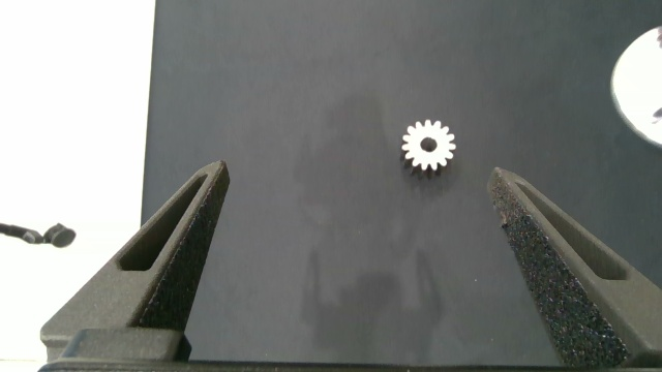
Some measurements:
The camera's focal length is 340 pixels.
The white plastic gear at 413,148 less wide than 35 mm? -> nope
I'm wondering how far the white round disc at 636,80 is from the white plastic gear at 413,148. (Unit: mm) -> 248
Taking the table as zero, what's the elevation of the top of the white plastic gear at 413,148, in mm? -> 32
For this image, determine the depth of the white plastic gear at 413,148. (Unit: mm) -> 326
